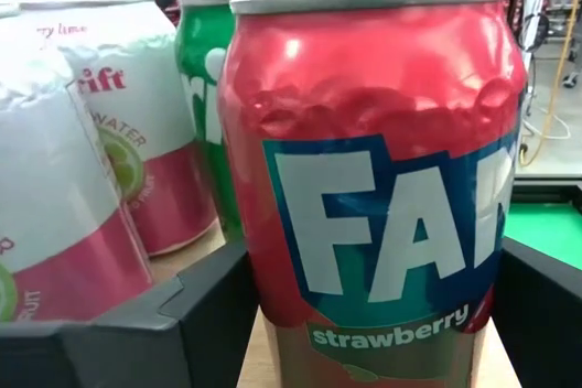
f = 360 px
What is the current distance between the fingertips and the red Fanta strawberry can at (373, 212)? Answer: Around 49 mm.
